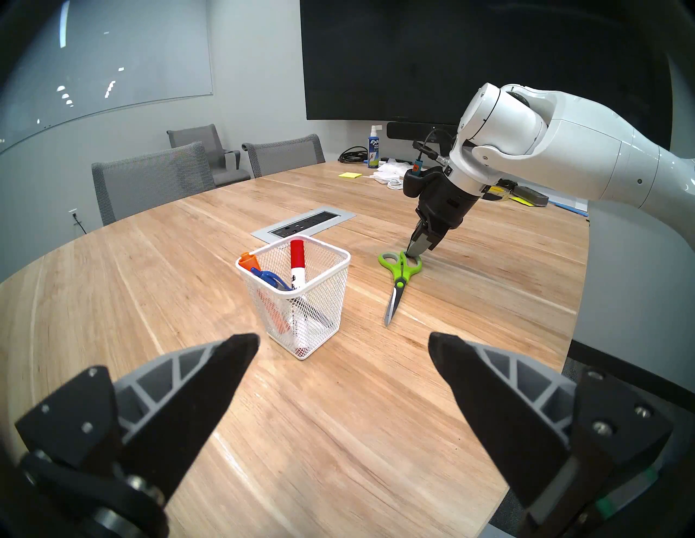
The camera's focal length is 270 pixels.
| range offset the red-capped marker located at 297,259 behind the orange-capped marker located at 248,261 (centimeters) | 4.4 |
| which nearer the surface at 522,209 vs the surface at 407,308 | surface at 407,308 |
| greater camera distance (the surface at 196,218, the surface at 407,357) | surface at 196,218 |
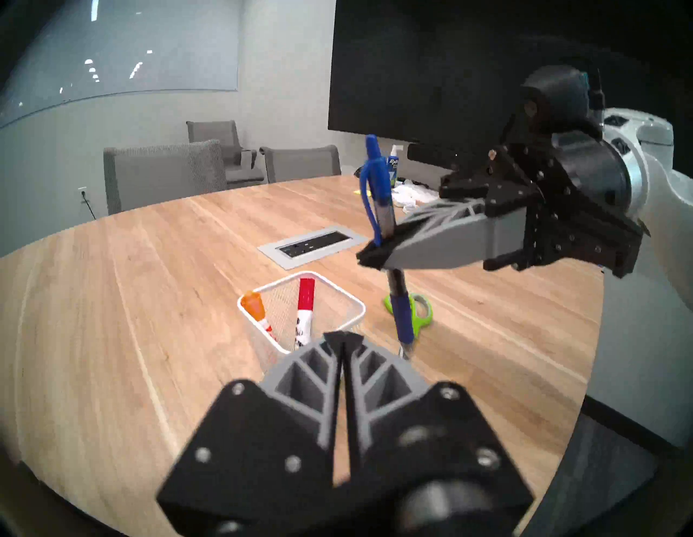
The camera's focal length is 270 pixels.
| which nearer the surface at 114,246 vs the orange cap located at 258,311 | orange cap located at 258,311 |
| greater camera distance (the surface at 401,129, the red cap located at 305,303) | surface at 401,129 |
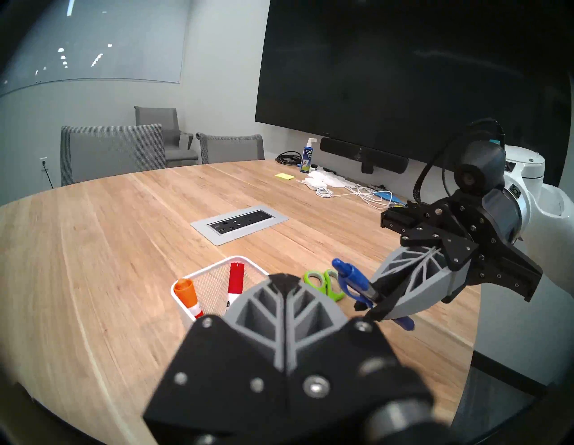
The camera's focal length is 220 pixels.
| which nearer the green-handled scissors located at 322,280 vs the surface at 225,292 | surface at 225,292 |
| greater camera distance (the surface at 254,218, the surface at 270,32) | surface at 270,32 |
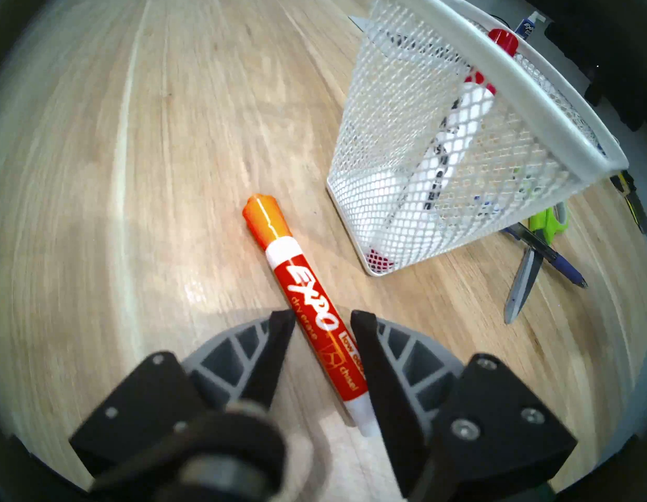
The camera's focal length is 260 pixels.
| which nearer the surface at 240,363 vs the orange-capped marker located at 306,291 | surface at 240,363 |
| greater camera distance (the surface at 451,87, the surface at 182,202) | surface at 182,202 |
